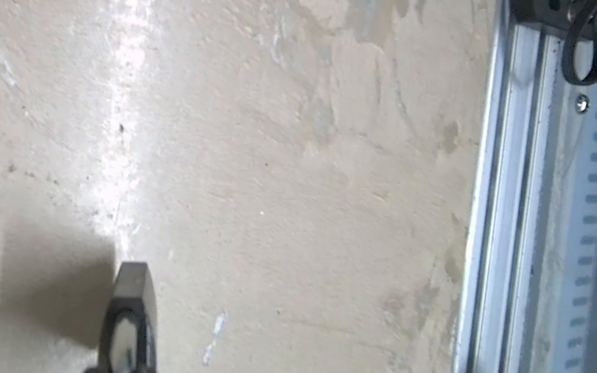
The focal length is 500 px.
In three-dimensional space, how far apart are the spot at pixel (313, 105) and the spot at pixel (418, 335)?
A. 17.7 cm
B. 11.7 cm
B.
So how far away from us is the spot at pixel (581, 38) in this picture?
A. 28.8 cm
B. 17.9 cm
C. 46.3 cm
A.
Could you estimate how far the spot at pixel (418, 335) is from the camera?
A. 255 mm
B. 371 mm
A.
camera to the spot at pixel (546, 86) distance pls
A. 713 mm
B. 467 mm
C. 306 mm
C.
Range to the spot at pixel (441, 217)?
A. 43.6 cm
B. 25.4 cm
B.
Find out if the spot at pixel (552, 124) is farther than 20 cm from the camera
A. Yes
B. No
A.
